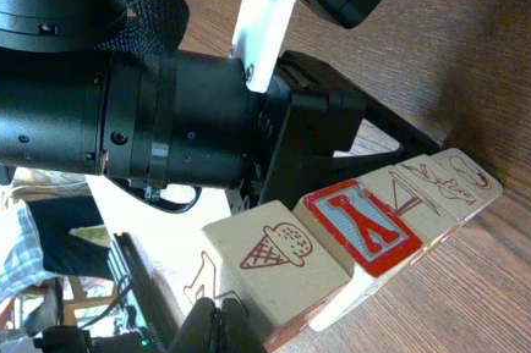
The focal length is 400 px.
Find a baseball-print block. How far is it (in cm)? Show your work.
Location: (450, 159)
Opposite edges: (446, 149), (492, 200)
Size in the image = sqrt((492 - 446)**2 + (200 - 149)**2) = 69 px
Real size ~ 2.9 cm
Depth = focal length * real size / size in the image = 400 * 2.9 / 69 = 16.8 cm
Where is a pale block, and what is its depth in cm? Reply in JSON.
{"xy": [290, 276], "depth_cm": 10.1}
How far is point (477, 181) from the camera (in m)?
0.171
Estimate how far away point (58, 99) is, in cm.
13.5
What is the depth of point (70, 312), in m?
1.833
